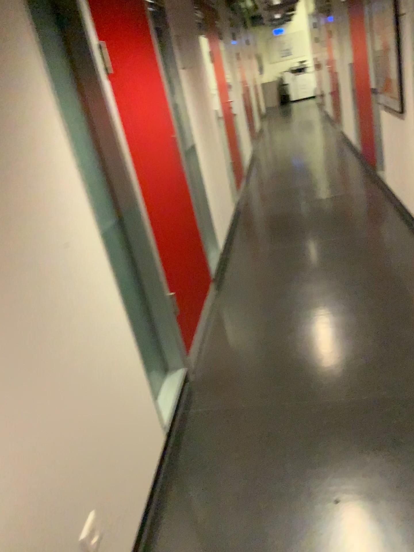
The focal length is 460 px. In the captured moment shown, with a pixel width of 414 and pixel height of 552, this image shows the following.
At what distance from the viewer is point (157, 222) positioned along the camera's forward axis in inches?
90.5

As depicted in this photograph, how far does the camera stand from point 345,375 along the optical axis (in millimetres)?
2182

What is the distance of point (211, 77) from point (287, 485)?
13.4 ft

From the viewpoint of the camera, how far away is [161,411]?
6.75ft

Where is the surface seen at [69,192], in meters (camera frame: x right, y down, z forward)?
(-0.43, -0.25, 1.45)

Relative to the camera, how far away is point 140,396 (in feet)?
5.84

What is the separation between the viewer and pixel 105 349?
1.54 m

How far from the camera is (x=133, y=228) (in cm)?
207

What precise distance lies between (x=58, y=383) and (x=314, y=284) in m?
2.17

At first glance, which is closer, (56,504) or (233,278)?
(56,504)

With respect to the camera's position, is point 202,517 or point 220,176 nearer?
point 202,517

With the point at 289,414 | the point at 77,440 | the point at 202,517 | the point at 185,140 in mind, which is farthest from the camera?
the point at 185,140

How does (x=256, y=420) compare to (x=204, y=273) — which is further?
(x=204, y=273)

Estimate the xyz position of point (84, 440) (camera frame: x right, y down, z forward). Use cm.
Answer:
(-35, 49, 132)

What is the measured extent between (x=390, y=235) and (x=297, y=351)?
1.48 metres

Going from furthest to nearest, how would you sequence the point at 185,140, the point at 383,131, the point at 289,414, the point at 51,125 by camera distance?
the point at 383,131
the point at 185,140
the point at 289,414
the point at 51,125

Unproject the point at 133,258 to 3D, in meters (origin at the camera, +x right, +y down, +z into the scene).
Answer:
(-0.33, -0.05, 2.12)

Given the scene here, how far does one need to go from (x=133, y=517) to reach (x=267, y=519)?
18.1 inches

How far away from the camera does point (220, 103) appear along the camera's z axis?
4.98 metres

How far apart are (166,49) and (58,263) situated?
231 centimetres

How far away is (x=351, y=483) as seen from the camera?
5.38ft

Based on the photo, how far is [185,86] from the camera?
11.4ft

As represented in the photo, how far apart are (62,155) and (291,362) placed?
1.53 metres
